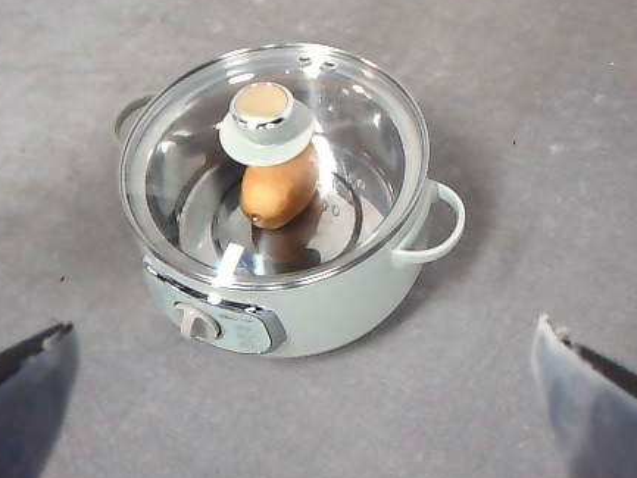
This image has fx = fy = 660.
Quick one: the spot at column 12, row 299 or the potato near column 278, row 190, which is farther out from the camera?
[A] the spot at column 12, row 299
[B] the potato near column 278, row 190

[A] the spot at column 12, row 299

Which is at a greater distance from the camera, the spot at column 633, row 144 or the spot at column 211, row 461?
[A] the spot at column 633, row 144
[B] the spot at column 211, row 461

[A] the spot at column 633, row 144

Please report the distance between the lens and the spot at column 567, row 350.
[A] 0.254 m
[B] 0.121 m

[B] 0.121 m

Measure the spot at column 559, row 321 to the potato near column 278, row 190, straight line.
[A] 0.535 m
[B] 0.374 m
[C] 0.261 m
[D] 0.766 m

[C] 0.261 m

please estimate depth for the spot at column 559, row 321
[A] 1.148 m
[B] 0.564 m

[B] 0.564 m

Estimate the distance from the camera to the spot at column 630, row 239.
[A] 0.599 m
[B] 0.952 m

[A] 0.599 m

Tell me how far into the scene the spot at column 175, row 331 sits, measured from the camera.
[A] 1.190 m
[B] 0.586 m

[B] 0.586 m

